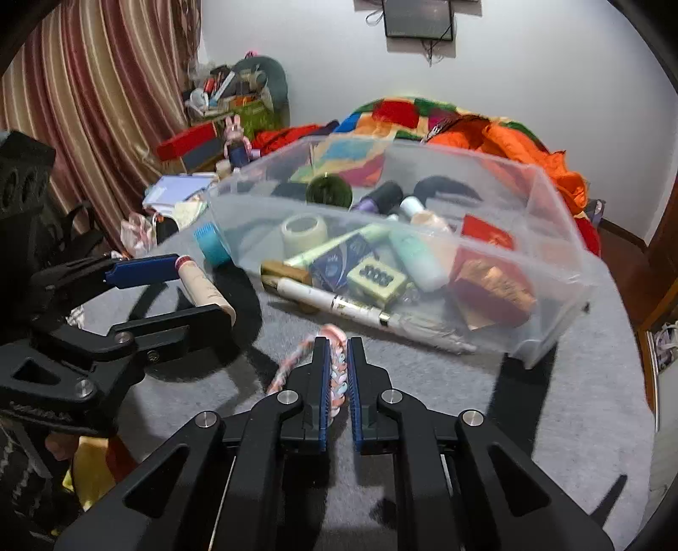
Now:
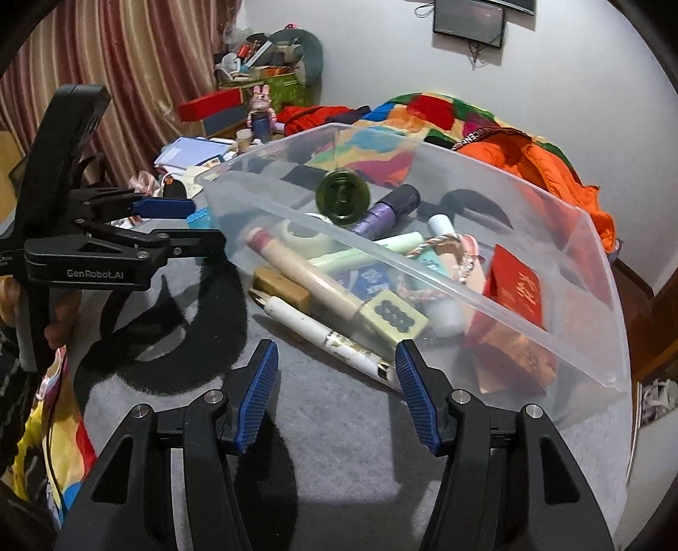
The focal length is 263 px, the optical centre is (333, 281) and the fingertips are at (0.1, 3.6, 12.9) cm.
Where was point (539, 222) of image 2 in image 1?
[509, 194]
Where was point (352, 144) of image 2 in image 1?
[327, 157]
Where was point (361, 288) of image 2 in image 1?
[352, 261]
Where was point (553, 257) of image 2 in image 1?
[523, 219]
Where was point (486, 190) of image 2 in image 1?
[454, 173]
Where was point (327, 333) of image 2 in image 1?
[332, 298]
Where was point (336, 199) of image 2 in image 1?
[323, 199]
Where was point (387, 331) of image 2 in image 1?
[372, 288]
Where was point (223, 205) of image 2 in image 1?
[225, 220]
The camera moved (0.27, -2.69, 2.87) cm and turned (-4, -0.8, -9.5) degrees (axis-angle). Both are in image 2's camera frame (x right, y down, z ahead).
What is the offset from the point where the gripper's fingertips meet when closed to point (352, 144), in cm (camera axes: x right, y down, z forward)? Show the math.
In image 1: (327, 157)
Lens distortion: too large to triangulate
Depth: about 23.2 cm
Right of the camera: about 1.9 cm
Down from the camera: about -13.4 cm
From the fingertips = (right, down, depth) - fingertips = (1.9, -13.4, 23.2) - (0.1, 3.6, 12.9) = (1.8, -17.0, 10.3) cm
Between the fingers? no
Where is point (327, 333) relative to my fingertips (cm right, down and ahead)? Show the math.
In image 1: (332, 298)
Lens distortion: small
Corrected for the turn = (332, 298) rotated by (4, 0.8, 9.5) degrees = (334, 280)
Disparity in y = 280 - 333 = -53 px
Pixels from centre = 280 - 281 = -1 px
Depth = (focal length * move down - pixels from centre * move ahead) / disparity = (263 * (-2.69) - (-1) * 2.87) / (-53) = (-707.47 - (-2.87)) / (-53) = -704.6 / (-53) = 13.3 cm
Right of the camera = (x - centre x) * depth / focal length = (327 - 333) * 13.3 / 263 = -0.3 cm
Down from the camera = (y - centre y) * depth / focal length = (333 - 281) * 13.3 / 263 = 2.6 cm
From the fingertips = (right, down, depth) - fingertips = (-0.3, 2.6, 13.3) - (0.1, 3.6, 12.9) = (-0.4, -1.0, 0.4) cm
Between the fingers? maybe
